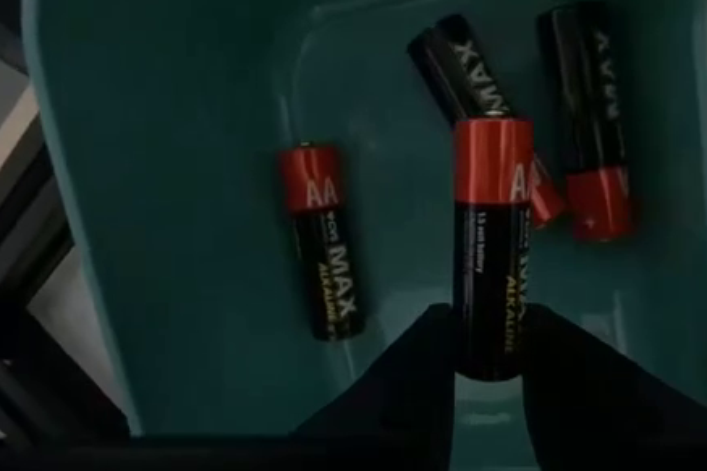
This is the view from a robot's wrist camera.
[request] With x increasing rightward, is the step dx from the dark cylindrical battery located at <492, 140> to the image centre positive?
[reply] No
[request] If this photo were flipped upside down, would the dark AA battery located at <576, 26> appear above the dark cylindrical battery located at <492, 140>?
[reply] No
